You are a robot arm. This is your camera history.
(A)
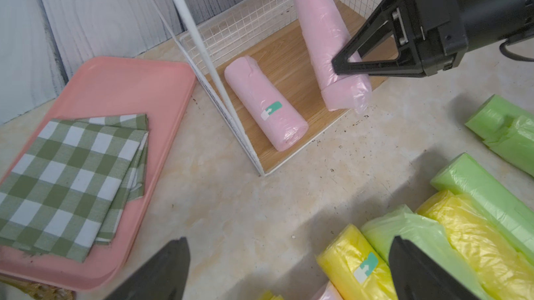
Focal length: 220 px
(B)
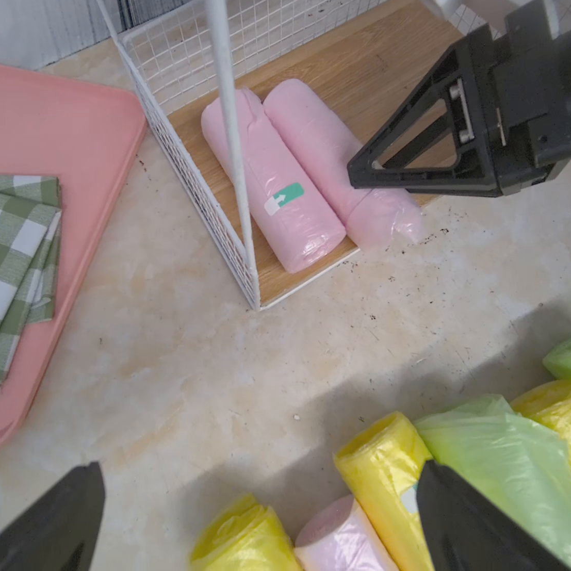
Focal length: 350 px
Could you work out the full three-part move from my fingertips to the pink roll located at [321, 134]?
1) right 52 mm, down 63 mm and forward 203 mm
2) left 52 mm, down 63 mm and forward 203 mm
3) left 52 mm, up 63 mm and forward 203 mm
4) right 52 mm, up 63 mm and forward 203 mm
4)
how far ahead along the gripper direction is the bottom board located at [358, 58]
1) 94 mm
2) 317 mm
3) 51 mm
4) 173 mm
2)
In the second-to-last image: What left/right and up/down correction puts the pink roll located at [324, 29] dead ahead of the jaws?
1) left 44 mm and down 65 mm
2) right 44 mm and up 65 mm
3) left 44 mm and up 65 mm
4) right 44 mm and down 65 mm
2)
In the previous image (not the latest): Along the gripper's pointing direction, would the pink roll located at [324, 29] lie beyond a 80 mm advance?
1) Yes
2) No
1)
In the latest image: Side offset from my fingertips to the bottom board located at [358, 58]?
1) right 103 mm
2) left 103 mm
1)
